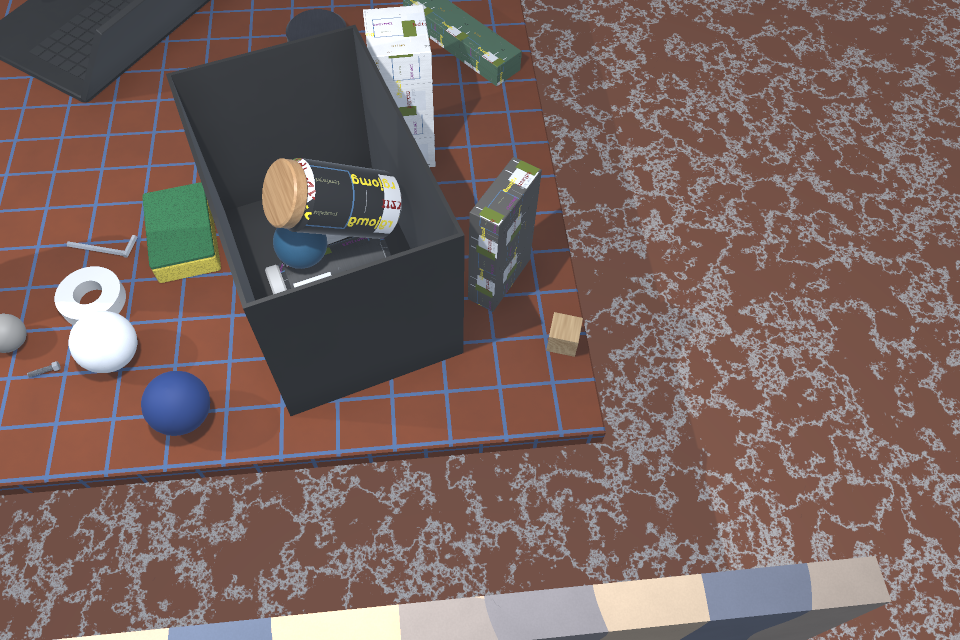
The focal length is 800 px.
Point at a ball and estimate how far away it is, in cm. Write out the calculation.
Location: (102, 342)
Edge pixels: (103, 311), (103, 372)
Apparent size = 372 − 311 = 61 px
True size ≈ 6.4 cm
Distance from the camera = focal length × true size / apparent size = 800 × 6.4 / 61 = 83.9 cm
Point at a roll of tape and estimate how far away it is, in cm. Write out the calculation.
Location: (85, 284)
Edge pixels: (55, 302), (122, 285)
Apparent size = √((122 − 55)² + (302 − 285)²) = 69 px
True size ≈ 7.4 cm
Distance from the camera = focal length × true size / apparent size = 800 × 7.4 / 69 = 85.8 cm
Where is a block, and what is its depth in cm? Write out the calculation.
Location: (564, 334)
Edge pixels: (560, 353), (568, 315)
Apparent size = √((568 − 560)² + (353 − 315)²) = 39 px
True size ≈ 4.4 cm
Distance from the camera = focal length × true size / apparent size = 800 × 4.4 / 39 = 90.3 cm
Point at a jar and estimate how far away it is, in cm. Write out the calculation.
Location: (331, 198)
Edge pixels: (262, 191), (401, 206)
Apparent size = √((401 − 262)² + (206 − 191)²) = 140 px
True size ≈ 14.0 cm
Distance from the camera = focal length × true size / apparent size = 800 × 14.0 / 140 = 80.0 cm
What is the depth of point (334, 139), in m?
0.967
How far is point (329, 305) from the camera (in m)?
0.714
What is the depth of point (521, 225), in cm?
85.9
